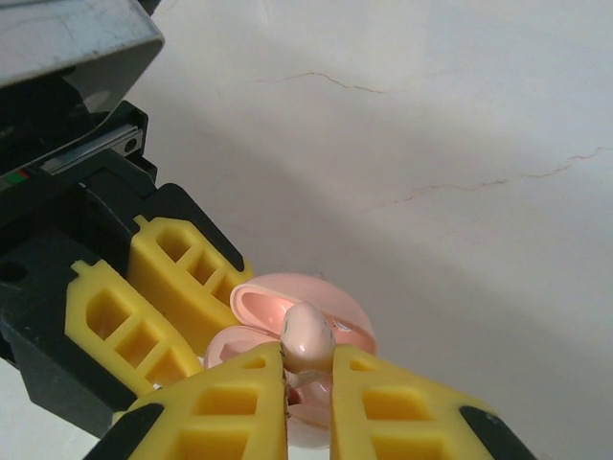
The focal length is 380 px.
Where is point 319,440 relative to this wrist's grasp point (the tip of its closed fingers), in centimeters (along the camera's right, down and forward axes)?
(0.3, 2.4, 0.9)

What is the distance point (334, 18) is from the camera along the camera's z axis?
38.0 centimetres

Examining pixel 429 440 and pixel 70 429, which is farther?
pixel 70 429

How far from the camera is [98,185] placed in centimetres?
11.1

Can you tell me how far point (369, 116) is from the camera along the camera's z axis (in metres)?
0.309

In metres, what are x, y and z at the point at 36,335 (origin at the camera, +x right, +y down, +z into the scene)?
(-0.061, 0.024, 0.085)

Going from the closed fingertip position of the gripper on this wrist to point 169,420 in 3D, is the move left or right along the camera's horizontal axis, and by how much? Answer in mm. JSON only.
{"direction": "left", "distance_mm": 23}

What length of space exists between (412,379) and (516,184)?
233 mm

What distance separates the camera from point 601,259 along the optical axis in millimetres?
226

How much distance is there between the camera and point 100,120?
91 mm

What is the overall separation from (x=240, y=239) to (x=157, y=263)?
159 mm

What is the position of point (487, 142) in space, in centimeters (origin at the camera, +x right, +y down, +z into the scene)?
(13.7, -6.5, 27.9)

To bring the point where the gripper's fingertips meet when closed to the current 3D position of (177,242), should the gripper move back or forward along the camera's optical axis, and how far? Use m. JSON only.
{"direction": "forward", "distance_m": 0.030}

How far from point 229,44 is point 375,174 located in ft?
0.739

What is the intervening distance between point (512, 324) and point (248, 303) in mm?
175

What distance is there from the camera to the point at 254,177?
0.297 m

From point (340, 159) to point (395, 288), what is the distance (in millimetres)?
111

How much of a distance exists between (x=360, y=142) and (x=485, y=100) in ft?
0.348

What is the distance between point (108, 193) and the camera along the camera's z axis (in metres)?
0.111

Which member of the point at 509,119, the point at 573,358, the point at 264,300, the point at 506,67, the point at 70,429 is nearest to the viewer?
the point at 264,300

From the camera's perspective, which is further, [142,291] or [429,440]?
[142,291]

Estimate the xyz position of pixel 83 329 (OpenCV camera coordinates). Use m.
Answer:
(-0.054, 0.025, 0.091)

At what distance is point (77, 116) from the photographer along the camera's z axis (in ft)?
0.258

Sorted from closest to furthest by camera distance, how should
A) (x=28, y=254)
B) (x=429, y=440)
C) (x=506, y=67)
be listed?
1. (x=429, y=440)
2. (x=28, y=254)
3. (x=506, y=67)

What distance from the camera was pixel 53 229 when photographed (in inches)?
3.91

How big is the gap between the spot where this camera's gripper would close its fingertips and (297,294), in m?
0.022
